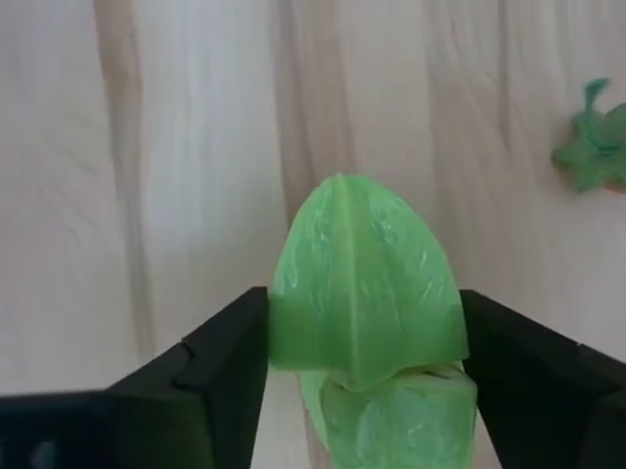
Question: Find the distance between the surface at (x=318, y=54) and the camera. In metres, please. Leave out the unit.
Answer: 0.127

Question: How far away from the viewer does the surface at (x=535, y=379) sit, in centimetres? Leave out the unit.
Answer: 7.2

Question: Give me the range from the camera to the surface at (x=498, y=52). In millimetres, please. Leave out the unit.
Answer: 131

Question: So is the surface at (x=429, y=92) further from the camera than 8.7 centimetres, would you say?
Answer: Yes.

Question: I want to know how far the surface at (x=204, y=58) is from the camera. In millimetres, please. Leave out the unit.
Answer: 124

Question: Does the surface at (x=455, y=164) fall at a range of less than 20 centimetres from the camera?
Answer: Yes.

